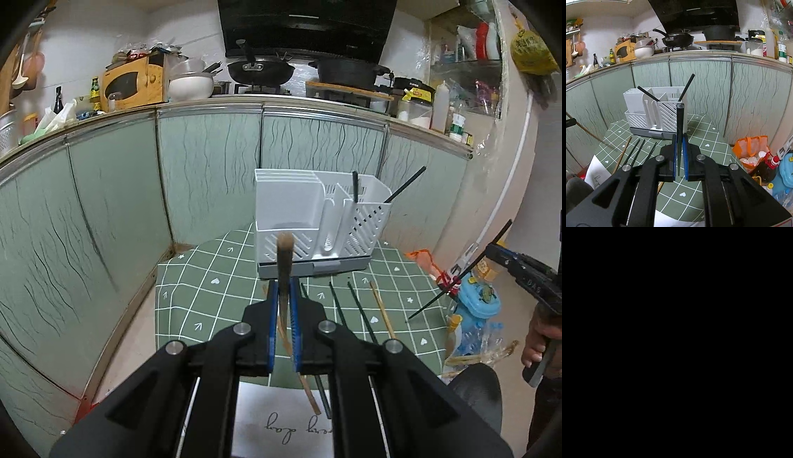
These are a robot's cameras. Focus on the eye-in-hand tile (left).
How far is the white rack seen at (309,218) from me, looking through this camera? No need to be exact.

Around 14 inches

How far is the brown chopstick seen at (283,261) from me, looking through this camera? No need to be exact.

Around 4 inches

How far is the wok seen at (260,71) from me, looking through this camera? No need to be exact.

Around 29 inches

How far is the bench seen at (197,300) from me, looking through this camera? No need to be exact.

Around 13 inches

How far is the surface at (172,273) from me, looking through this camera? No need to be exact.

Around 15 inches

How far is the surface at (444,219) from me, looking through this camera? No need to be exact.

Around 32 inches

